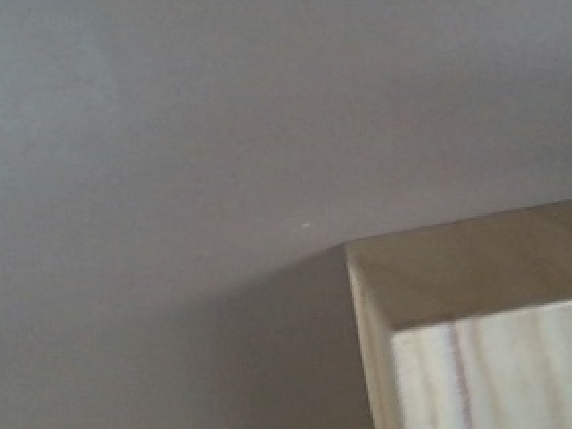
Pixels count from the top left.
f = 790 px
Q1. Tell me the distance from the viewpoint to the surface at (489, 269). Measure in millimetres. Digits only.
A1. 423

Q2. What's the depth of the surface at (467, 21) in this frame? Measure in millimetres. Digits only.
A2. 536

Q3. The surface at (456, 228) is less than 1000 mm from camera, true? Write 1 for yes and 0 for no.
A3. 1

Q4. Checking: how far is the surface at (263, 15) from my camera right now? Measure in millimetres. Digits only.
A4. 533

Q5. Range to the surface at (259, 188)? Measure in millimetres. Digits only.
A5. 551

